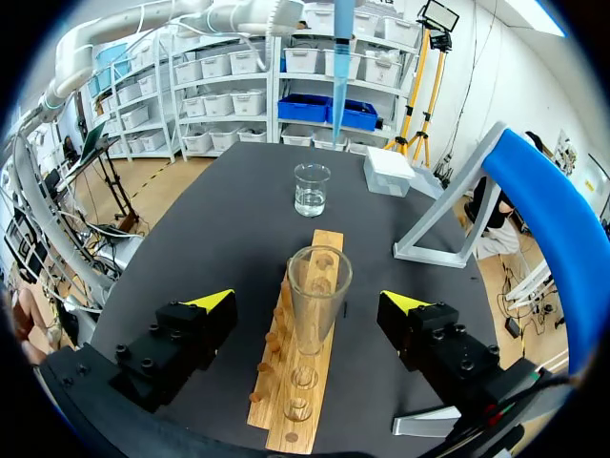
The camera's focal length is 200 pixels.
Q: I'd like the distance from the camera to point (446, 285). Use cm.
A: Maybe 28.1 cm.
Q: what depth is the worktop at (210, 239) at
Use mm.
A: The camera is 324 mm from the worktop at (210, 239).
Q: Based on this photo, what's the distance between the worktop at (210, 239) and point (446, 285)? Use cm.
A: That's roughly 42.7 cm.
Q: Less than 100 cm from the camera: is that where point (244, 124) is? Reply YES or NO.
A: NO
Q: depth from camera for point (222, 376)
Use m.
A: Approximately 0.173 m.
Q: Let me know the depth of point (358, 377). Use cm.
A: Roughly 18.5 cm.
